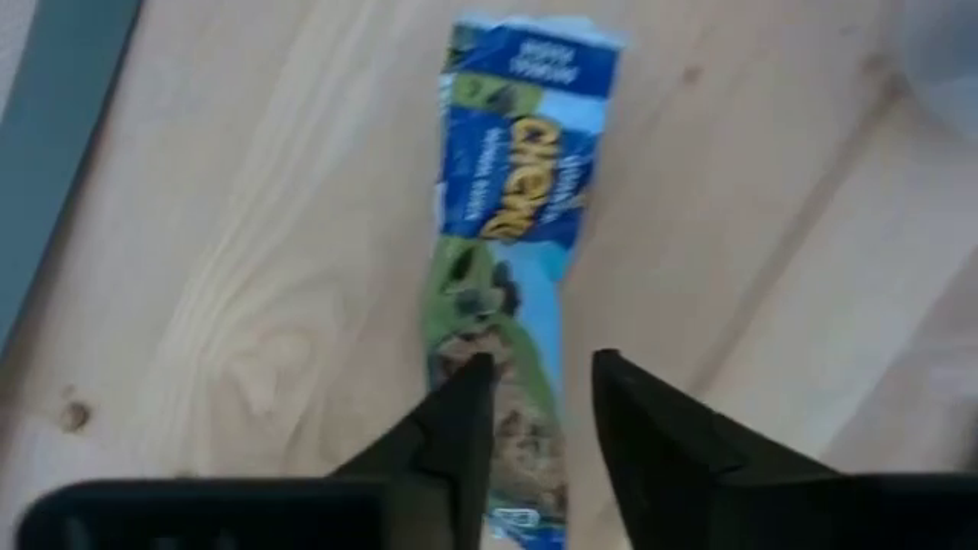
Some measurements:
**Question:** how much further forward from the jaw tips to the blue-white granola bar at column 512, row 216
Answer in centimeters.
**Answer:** Around 0.9 cm.

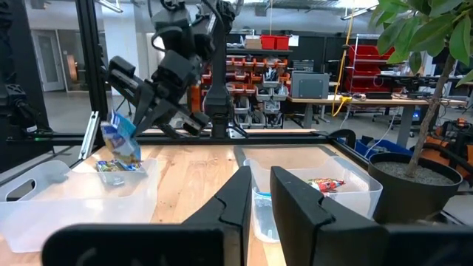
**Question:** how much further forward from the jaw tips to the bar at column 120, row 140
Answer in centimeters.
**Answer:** Around 23.2 cm.

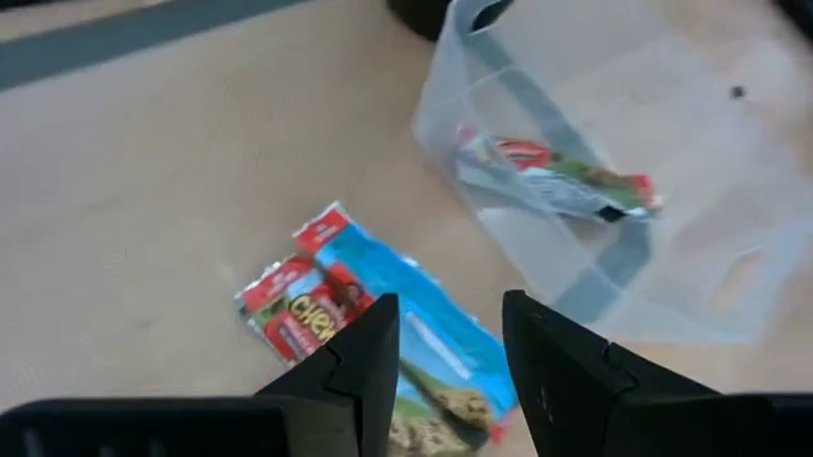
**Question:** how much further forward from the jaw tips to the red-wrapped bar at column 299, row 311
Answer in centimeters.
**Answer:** Around 6.3 cm.

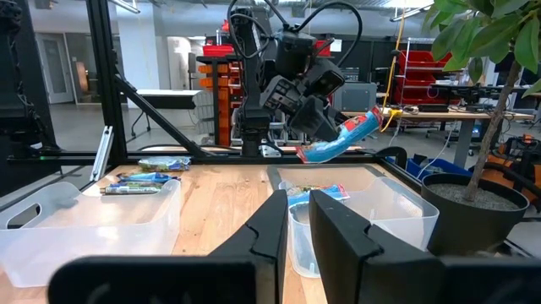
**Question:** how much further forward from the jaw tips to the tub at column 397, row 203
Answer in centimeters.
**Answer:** Around 28.7 cm.

